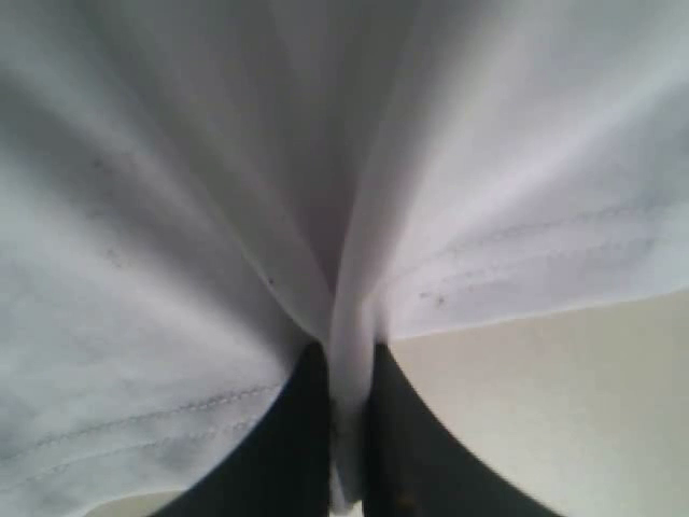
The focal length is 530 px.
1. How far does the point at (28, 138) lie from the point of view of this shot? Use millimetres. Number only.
99
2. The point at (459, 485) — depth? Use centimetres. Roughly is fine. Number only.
7
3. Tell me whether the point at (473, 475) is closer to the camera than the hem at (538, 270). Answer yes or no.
Yes
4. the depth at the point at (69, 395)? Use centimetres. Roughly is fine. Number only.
12
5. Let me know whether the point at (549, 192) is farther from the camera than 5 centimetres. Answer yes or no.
Yes
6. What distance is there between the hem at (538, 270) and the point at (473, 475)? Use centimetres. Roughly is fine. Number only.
6
